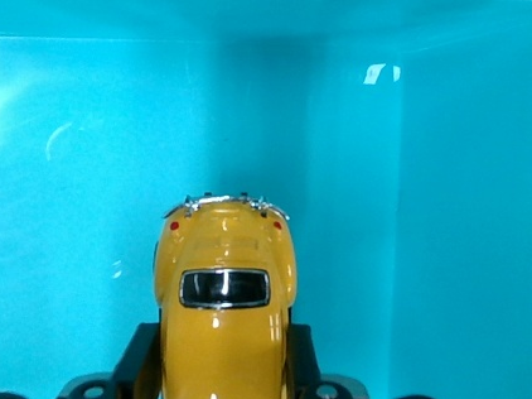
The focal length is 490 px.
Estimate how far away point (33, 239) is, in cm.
22.2
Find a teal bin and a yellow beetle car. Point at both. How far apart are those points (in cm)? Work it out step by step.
Teal bin: at (40, 101), depth ≈ 21.2 cm
Yellow beetle car: at (226, 269), depth ≈ 14.3 cm
Offset in the image plane ≈ 10.3 cm
Depth offset = 21.2 - 14.3 = 6.9 cm
Straight-line distance = √(offset in the image plane² + depth offset²) = √(10.3² + 6.9²) = 12.4 cm
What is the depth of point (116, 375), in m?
0.127
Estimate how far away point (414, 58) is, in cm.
24.6
